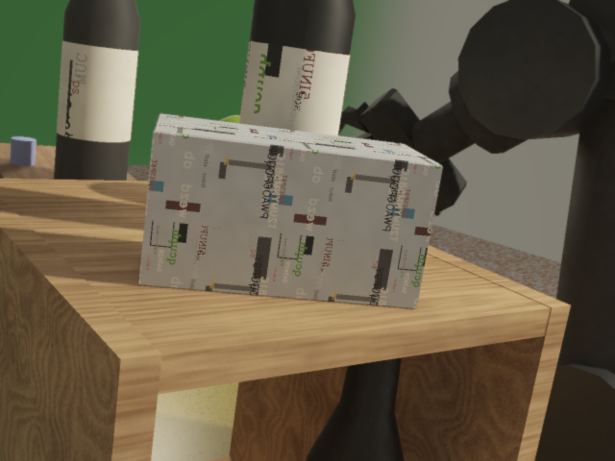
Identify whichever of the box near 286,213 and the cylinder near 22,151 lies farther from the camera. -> the cylinder
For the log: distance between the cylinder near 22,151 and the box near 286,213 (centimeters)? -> approx. 41.5 cm
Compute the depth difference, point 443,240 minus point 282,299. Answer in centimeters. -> approx. 460.1 cm
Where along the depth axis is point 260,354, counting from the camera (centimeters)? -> approx. 31.6 cm
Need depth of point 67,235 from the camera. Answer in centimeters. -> approx. 42.2 cm
